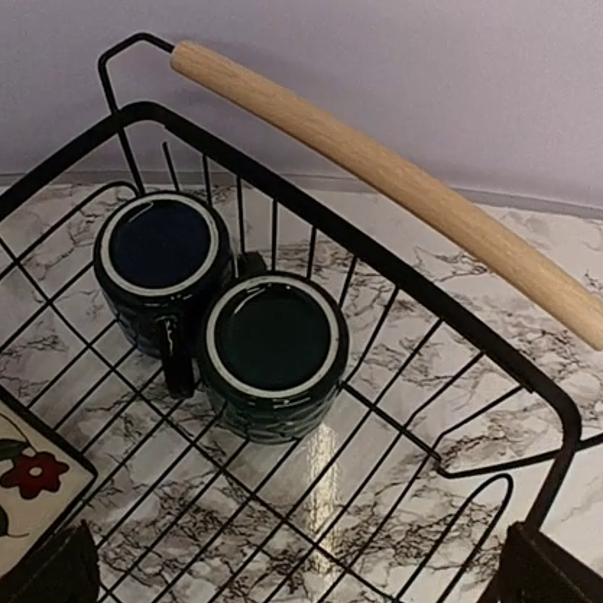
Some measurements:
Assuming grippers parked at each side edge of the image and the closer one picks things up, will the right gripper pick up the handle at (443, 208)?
Yes

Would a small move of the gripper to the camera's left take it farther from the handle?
Yes

